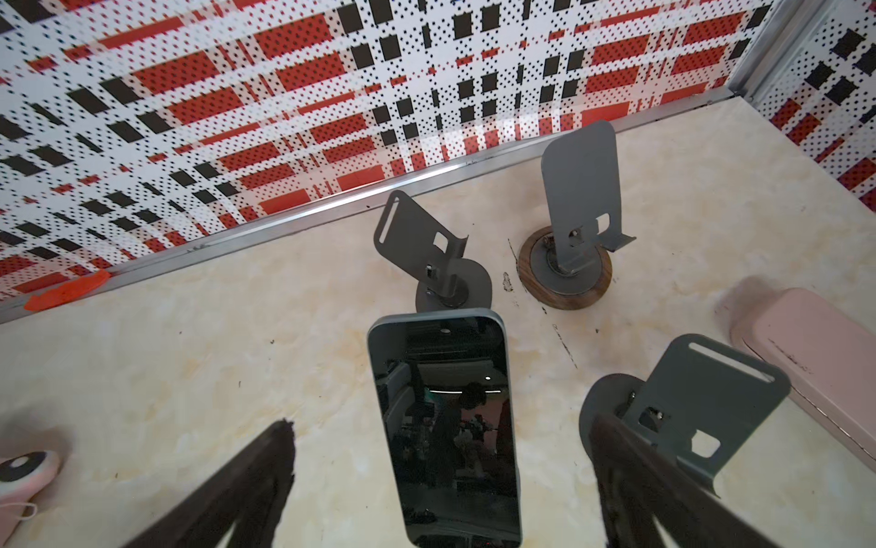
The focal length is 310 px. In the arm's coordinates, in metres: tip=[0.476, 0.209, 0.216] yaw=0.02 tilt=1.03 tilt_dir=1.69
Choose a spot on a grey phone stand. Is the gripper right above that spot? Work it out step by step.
Grey phone stand: pixel (564, 263)
Spot straight below the gripper: (467, 453)
Error right in the image ≈ 0.086 m
Error up in the image ≈ 0.132 m
Image right, in the arm's axes = (cos(yaw), sin(yaw)) = (cos(0.02), sin(0.02)) = (1.000, 0.020)
Image up, in the arm's axes = (-sin(yaw), cos(yaw)) = (-0.020, 1.000)
Move = error right × image right + error up × image up = 0.086 × (1.000, 0.020) + 0.132 × (-0.020, 1.000) = (0.083, 0.134) m
New position = tip + move = (0.476, 0.209) + (0.083, 0.134) = (0.559, 0.343) m
Length of the move = √(0.083² + 0.134²) = 0.158 m
Lined up (within 0.02 m)? 0.158 ≥ 0.02, so no
